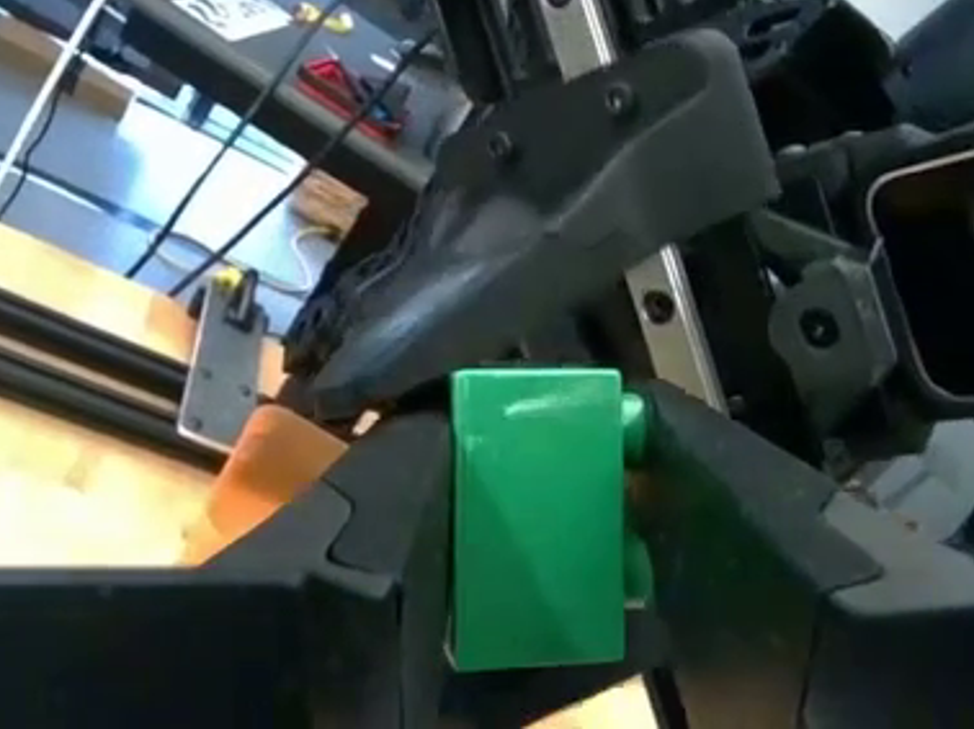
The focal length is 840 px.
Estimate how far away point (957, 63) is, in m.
0.182
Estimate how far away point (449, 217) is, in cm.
14.5
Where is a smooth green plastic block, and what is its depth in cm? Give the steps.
Position in the image: (539, 511)
Edge pixels: (544, 666), (547, 370)
Span in pixels = sqrt((547 - 544)^2 + (666 - 370)^2) = 296 px
Actual span: about 3.1 cm
Depth = focal length * actual span / span in pixels = 840 * 3.1 / 296 = 8.8 cm
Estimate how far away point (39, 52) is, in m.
2.872
